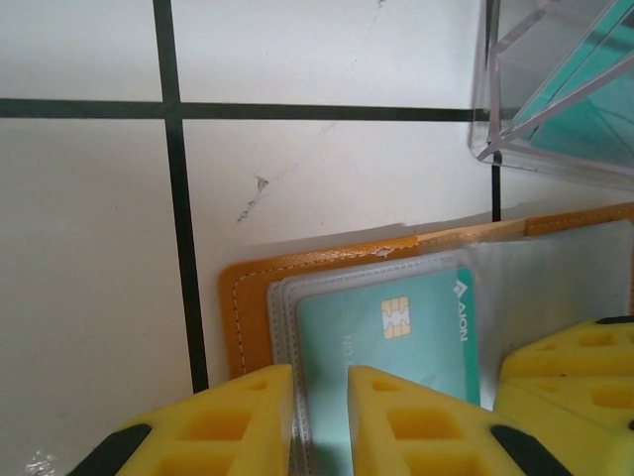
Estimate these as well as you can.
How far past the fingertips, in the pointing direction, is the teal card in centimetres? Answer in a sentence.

Looking down the gripper's axis, the fingertips are behind the teal card by 1.7 cm.

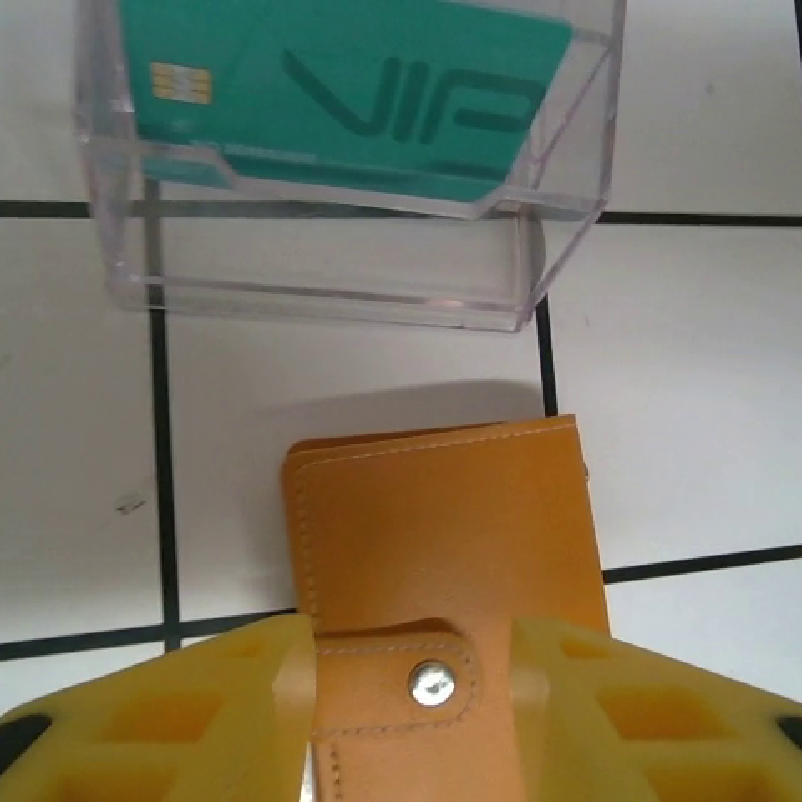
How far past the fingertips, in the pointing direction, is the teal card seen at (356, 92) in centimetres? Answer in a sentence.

Looking down the gripper's axis, the fingertips are behind the teal card seen at (356, 92) by 8.3 cm.

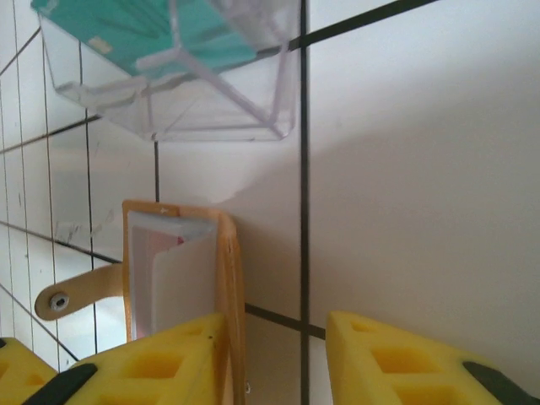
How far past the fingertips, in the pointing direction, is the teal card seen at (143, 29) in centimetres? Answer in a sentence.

Looking down the gripper's axis, the fingertips are behind the teal card seen at (143, 29) by 7.3 cm.

